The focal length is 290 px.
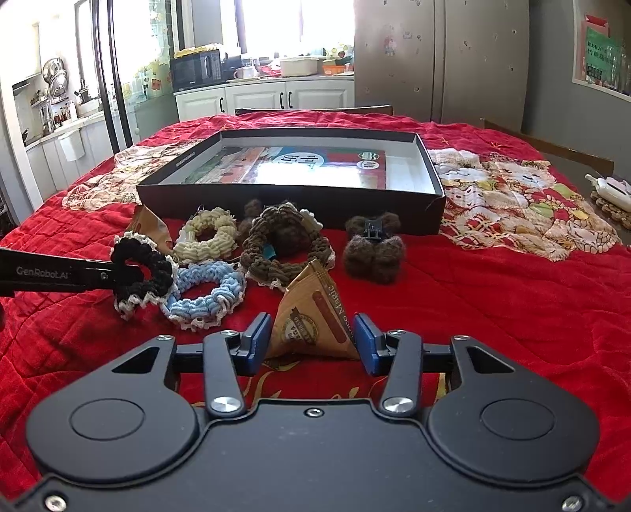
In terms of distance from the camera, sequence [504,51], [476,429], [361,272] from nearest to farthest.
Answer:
[476,429]
[361,272]
[504,51]

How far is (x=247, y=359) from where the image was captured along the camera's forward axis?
0.091 meters

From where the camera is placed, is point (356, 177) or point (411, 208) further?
point (356, 177)

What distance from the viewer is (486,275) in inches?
7.97

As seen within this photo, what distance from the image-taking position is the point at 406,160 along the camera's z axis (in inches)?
15.55

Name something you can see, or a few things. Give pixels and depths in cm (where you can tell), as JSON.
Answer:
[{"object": "red quilt", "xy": [493, 315], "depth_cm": 17.1}, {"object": "brown pyramid packet", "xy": [316, 319], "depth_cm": 13.1}, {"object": "brown scrunchie", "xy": [282, 246], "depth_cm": 22.7}, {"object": "light blue scrunchie", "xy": [207, 292]}]

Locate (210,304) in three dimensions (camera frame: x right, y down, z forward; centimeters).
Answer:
(-6.4, 3.5, 17.3)

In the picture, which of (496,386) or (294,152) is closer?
(496,386)

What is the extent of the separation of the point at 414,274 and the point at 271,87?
1877 mm

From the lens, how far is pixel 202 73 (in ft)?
5.658

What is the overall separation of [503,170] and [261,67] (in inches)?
79.52

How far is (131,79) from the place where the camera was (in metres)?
1.550

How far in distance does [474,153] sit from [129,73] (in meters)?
2.206

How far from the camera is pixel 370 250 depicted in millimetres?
201

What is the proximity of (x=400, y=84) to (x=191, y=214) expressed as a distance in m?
1.341

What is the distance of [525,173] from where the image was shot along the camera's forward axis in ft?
1.212

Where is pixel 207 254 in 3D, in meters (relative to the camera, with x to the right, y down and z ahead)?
(-0.083, 0.005, 0.219)

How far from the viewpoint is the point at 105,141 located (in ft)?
6.454
